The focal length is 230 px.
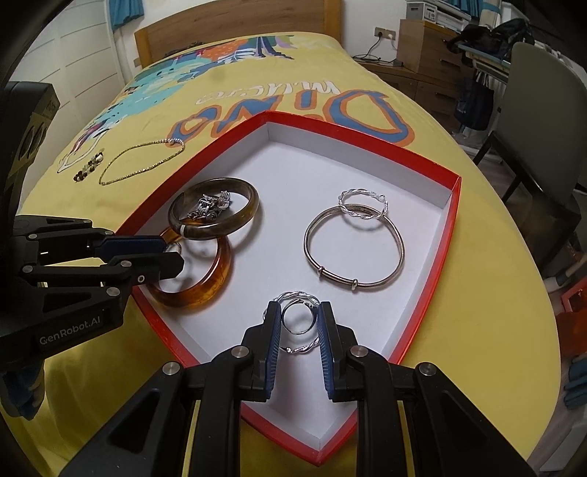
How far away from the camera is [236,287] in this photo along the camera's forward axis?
0.470 feet

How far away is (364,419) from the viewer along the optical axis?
49mm

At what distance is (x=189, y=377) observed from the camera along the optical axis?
67mm

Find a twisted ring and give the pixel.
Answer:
[361,205]

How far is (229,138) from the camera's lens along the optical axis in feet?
0.633

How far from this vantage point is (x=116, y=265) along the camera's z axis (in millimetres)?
94

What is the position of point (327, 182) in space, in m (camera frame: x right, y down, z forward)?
(0.024, -0.059, 0.190)

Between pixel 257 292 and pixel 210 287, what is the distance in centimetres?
3.2

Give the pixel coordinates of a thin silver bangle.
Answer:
[352,252]

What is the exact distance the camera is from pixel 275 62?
59.8 cm

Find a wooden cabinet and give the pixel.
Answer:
(421,44)

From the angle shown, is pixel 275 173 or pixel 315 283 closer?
pixel 315 283

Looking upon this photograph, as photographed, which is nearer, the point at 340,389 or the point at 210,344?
the point at 340,389

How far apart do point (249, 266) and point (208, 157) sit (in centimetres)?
11.4

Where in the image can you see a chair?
(542, 121)

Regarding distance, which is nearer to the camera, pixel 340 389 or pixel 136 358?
pixel 340 389

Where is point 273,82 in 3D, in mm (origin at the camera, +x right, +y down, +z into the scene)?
(-56, -370, 396)

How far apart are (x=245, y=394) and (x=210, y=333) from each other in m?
0.073

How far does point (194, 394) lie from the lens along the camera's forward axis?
0.204 ft

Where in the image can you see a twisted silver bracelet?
(299, 295)

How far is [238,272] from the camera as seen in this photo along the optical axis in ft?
0.489

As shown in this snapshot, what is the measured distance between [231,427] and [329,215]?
5.95 inches

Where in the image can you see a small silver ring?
[298,318]
